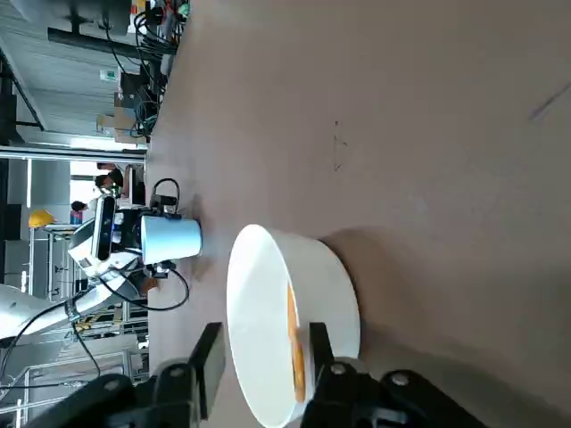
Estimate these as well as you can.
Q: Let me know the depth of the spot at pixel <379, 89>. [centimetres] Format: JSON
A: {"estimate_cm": 18.1}
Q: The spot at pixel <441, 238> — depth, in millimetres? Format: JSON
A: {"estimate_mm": 147}
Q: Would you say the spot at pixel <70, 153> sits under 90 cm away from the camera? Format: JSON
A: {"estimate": false}
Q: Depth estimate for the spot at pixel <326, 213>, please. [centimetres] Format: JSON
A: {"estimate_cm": 22.8}
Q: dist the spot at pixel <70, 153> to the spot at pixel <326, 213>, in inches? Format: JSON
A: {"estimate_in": 68.8}
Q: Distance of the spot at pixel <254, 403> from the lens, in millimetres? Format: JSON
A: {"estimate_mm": 218}
